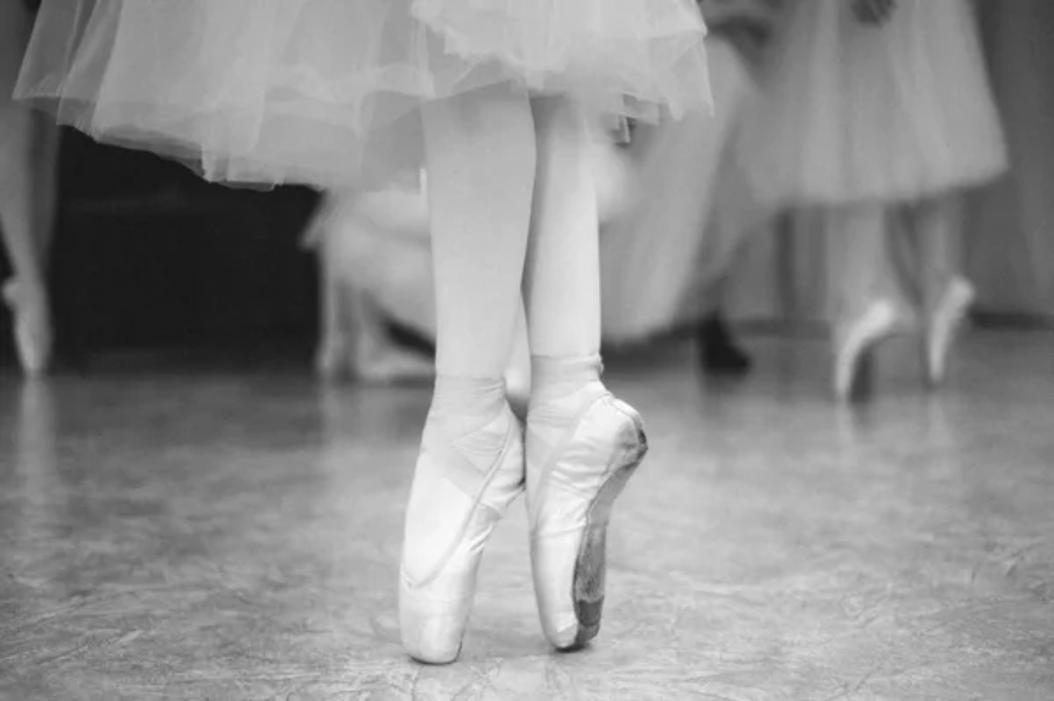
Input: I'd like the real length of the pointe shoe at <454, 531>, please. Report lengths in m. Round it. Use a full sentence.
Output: Physically, the pointe shoe at <454, 531> is about 0.2 m in length.
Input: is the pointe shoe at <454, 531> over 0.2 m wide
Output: No.
